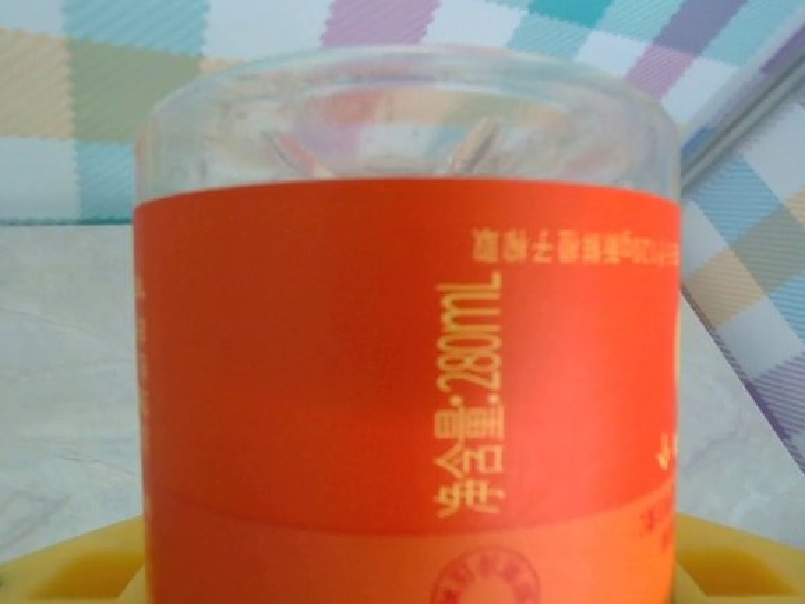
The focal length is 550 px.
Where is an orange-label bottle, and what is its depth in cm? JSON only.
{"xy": [408, 389], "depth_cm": 4.7}
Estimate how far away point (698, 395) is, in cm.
68.5
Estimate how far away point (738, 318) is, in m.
0.78
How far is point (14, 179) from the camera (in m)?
0.43
